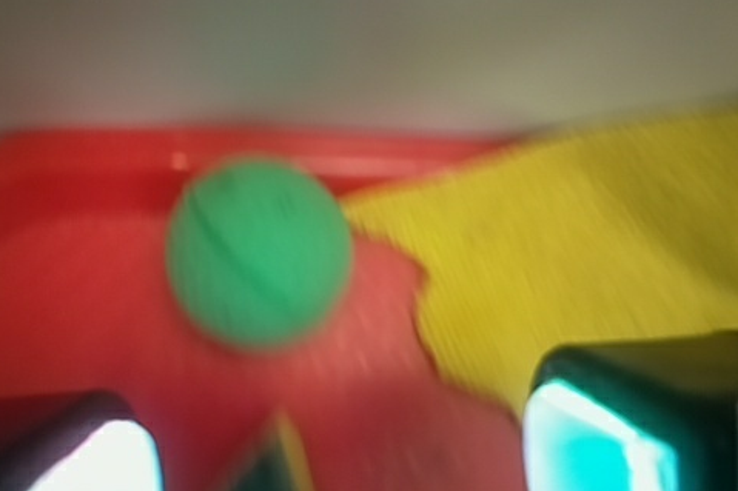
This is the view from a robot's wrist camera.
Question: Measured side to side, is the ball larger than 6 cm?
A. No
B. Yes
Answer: A

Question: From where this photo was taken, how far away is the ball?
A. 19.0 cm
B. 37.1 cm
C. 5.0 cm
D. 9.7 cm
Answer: D

